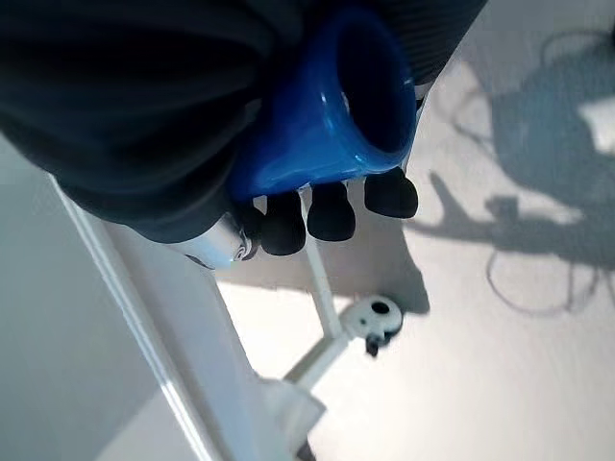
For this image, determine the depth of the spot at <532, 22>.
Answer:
The spot at <532, 22> sits 39.0 centimeters from the camera.
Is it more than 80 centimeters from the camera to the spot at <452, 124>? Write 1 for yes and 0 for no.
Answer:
0
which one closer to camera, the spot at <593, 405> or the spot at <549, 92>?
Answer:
Between the spot at <593, 405> and the spot at <549, 92>, the lens is nearest to the spot at <549, 92>.
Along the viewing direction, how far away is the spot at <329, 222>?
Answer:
The spot at <329, 222> is at a depth of 13.3 centimeters.
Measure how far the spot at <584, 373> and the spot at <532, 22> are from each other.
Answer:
The estimated distance from the spot at <532, 22> to the spot at <584, 373> is 54.0 centimeters.
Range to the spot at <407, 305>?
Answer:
The spot at <407, 305> sits 66.4 centimeters from the camera.
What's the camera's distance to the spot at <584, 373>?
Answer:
Seen from the camera, the spot at <584, 373> lies at a depth of 50.1 centimeters.
